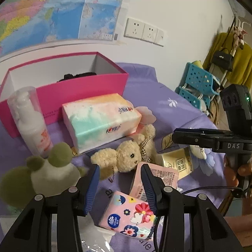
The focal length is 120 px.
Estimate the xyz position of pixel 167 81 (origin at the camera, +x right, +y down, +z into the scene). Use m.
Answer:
(0.285, -0.306, 0.741)

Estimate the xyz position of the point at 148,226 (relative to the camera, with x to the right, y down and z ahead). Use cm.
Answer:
(2.9, 12.3, 10.8)

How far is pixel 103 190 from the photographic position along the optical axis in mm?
158

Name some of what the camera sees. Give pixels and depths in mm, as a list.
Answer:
- beige teddy bear [126,155]: 160 mm
- large pastel tissue pack [100,120]: 183 mm
- pink floral tissue pack [130,215]: 116 mm
- green-and-white plush [45,174]: 104 mm
- pump bottle [30,120]: 119 mm
- pink box [62,96]: 194 mm

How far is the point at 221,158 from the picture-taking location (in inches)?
10.45

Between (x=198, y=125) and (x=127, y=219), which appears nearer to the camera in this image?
(x=127, y=219)

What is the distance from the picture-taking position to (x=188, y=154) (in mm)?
200

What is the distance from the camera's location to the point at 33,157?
10.7cm

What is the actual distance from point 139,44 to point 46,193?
1.890ft

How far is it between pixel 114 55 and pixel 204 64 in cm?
96.0

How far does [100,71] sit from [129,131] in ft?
0.779

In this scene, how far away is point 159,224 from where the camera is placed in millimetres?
130

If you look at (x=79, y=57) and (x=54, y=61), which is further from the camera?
(x=79, y=57)

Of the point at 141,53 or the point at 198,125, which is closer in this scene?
the point at 198,125

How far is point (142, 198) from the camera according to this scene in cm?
14.5

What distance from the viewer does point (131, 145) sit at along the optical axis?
169 millimetres

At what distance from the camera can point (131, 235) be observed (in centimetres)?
9.8

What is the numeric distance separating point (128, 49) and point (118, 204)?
1.719ft
